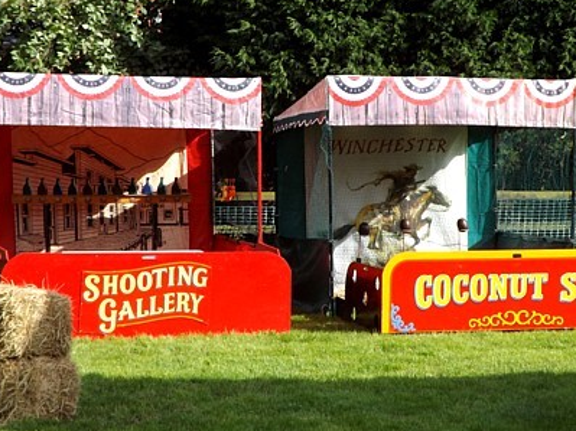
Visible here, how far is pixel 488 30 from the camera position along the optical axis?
721 inches

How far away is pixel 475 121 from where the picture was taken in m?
13.7

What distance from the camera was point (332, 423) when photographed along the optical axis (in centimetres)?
831

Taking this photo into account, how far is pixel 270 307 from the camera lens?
40.7 ft

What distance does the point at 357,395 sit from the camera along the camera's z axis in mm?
9201

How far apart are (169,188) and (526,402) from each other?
24.9ft

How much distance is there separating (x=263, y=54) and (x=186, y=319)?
267 inches

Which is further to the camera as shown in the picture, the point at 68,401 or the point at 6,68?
the point at 6,68

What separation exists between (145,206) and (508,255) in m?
5.00

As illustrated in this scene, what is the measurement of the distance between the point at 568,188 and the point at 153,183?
534 centimetres

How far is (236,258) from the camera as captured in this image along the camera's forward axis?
40.4 feet

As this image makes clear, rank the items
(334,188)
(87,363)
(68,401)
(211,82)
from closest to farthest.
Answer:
(68,401)
(87,363)
(211,82)
(334,188)

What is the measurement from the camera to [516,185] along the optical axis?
1607 cm

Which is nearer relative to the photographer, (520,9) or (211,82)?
(211,82)

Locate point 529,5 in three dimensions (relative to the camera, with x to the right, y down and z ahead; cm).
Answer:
(369, -322, 1866)

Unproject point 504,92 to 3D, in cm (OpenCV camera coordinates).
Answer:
(244, -138, 1375)

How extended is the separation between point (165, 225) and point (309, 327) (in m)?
3.28

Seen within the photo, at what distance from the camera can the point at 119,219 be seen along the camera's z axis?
15.3 m

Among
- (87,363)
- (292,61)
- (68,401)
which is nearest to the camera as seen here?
(68,401)

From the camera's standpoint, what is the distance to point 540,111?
1385cm

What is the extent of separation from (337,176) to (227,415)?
707 cm

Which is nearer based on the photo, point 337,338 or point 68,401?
point 68,401

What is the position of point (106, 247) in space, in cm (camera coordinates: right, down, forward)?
(-224, 39, 1517)
